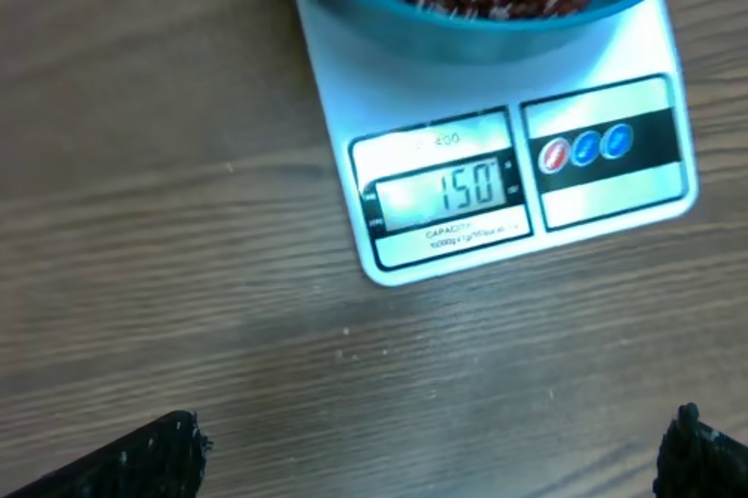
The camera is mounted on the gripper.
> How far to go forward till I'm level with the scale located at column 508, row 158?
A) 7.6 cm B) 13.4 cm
B) 13.4 cm
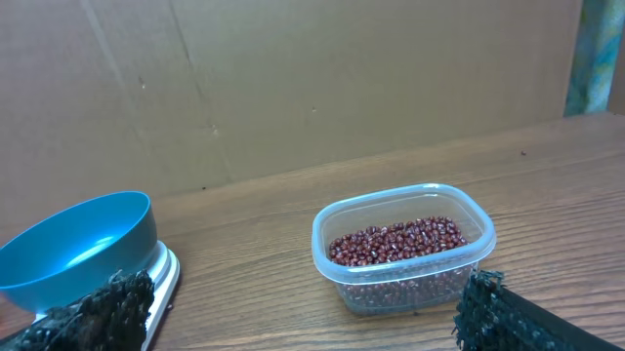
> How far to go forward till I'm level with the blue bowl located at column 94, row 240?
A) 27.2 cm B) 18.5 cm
A) 27.2 cm
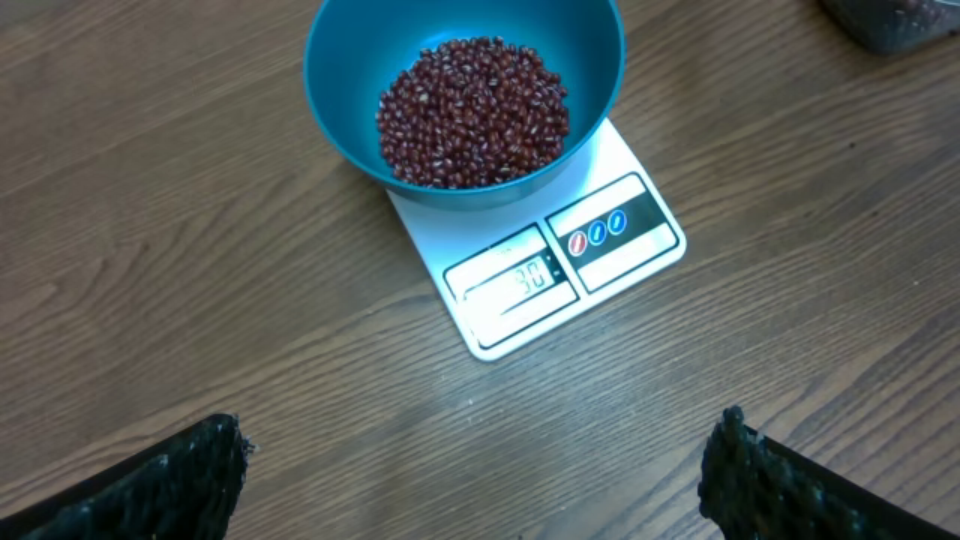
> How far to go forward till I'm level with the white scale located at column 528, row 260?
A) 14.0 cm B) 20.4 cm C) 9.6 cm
B) 20.4 cm
